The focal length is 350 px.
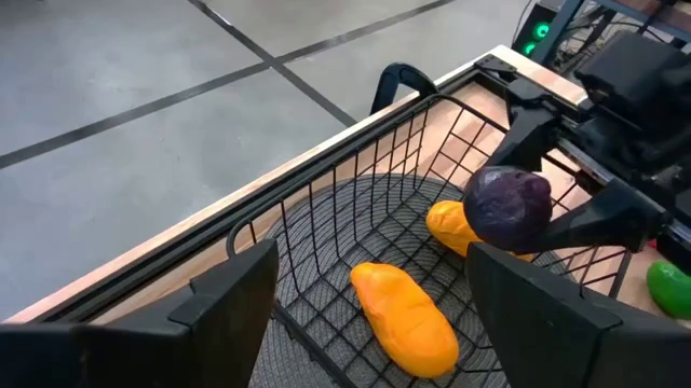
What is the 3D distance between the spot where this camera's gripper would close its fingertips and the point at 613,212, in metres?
0.191

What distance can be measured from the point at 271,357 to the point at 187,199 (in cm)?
123.1

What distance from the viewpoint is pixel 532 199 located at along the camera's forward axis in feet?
0.658

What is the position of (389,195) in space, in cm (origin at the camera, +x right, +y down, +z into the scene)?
(5.0, -0.2, 42.6)

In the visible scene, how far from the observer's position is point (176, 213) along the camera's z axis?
1341 mm

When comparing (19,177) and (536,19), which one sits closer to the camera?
(19,177)

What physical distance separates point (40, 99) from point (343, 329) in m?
2.021

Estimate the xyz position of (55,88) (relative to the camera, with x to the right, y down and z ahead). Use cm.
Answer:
(-141.7, -52.6, 167.8)

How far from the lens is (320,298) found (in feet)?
1.106

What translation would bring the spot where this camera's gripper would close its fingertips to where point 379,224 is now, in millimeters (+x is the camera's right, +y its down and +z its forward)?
(26, 12, 288)

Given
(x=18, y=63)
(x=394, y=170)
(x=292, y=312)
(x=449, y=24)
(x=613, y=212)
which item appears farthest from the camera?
(x=449, y=24)

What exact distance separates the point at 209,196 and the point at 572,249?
1.290m

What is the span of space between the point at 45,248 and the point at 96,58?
3.837 feet

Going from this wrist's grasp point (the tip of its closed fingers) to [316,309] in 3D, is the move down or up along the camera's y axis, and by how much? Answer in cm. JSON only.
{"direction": "down", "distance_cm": 8.7}

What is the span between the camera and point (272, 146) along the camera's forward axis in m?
1.622

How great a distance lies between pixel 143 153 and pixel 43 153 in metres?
0.385

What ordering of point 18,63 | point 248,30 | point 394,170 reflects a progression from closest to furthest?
point 394,170 < point 18,63 < point 248,30

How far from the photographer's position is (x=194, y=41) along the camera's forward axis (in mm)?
2076

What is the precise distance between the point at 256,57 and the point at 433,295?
6.670 ft

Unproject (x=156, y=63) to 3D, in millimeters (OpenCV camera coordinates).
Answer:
(-1051, -737, 1901)

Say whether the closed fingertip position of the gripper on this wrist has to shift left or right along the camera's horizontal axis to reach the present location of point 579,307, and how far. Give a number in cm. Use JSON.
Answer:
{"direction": "right", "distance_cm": 3.4}

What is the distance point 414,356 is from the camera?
27.8 centimetres

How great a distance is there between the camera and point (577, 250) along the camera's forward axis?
41.9cm

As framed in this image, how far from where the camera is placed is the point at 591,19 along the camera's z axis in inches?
78.30

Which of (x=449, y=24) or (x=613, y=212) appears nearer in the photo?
(x=613, y=212)

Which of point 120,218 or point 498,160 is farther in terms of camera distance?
point 120,218

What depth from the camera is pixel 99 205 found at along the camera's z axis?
52.16 inches
